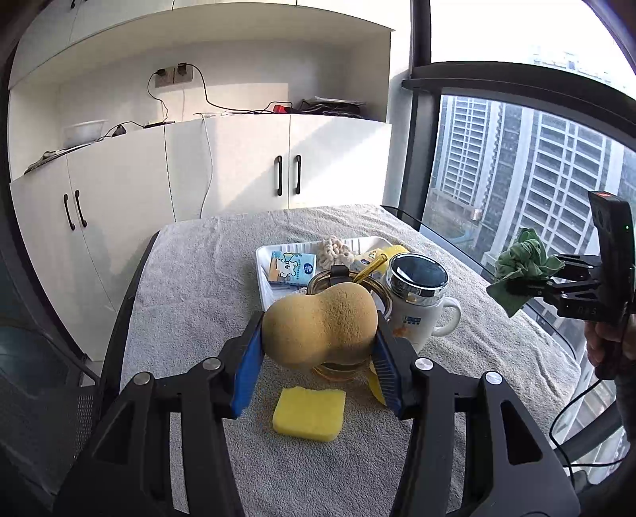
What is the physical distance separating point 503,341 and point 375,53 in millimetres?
1033

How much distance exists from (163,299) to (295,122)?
60.6cm

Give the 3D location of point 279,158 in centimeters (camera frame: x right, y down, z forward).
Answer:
(-11.1, -29.1, 70.8)

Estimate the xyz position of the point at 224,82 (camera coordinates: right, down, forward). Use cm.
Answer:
(-39.6, -74.3, 82.2)

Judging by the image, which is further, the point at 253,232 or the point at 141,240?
the point at 141,240

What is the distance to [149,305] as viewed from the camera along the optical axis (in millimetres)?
334

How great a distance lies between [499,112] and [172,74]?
4.179ft

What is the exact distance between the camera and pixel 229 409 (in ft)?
0.202

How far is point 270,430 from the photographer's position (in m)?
0.197

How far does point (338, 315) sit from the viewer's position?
0.098 meters

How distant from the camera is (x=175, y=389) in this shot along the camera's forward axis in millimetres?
63

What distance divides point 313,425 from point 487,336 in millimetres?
303

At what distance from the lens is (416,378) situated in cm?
7.1

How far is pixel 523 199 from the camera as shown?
0.573 metres

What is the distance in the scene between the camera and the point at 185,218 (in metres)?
0.690

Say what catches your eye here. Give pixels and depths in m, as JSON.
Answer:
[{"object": "tan sponge", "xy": [320, 325], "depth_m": 0.097}]

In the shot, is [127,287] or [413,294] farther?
[127,287]

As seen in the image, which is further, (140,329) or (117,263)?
(117,263)
